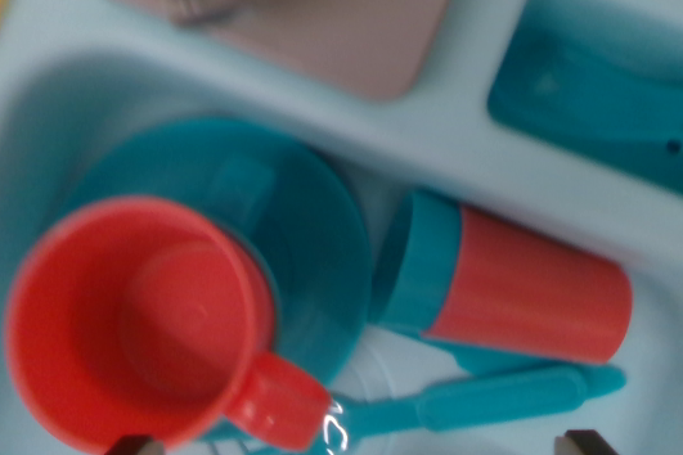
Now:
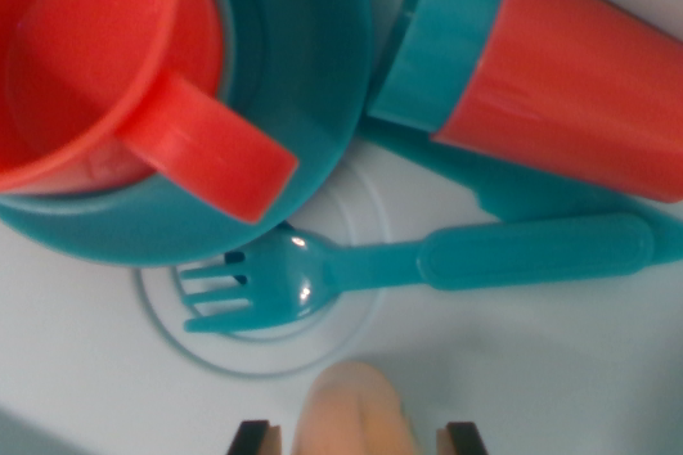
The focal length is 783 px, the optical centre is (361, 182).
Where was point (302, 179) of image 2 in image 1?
[329, 366]
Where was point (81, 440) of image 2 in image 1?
out of view
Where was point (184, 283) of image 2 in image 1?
[247, 444]
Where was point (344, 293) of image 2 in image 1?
[363, 438]
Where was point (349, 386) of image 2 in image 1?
out of view
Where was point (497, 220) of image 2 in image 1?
[470, 374]
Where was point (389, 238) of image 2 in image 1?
[394, 392]
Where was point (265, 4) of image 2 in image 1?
[292, 241]
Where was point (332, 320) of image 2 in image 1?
out of view
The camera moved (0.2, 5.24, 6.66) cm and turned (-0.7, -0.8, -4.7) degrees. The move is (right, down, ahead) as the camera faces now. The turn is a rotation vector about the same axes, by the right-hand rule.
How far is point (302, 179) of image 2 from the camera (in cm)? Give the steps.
In image 1: (329, 366)
Lens distortion: small
Without the rotation = (329, 366) rotated by (0.7, 0.8, 4.7) degrees = (325, 353)
Shift in y = 353 - 179 = 174 px
Pixels from centre = 353 - 182 = 171 px
Depth = (focal length × move down - pixels from centre × move ahead) / shift = (783 × 5.24 - 171 × 6.66) / 174 = (4102.92 - 1138.86) / 174 = 2964.06 / 174 = 17.0 cm
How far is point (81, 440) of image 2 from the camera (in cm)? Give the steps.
In image 1: out of view, so can't triangulate
Depth ≈ 18.5 cm
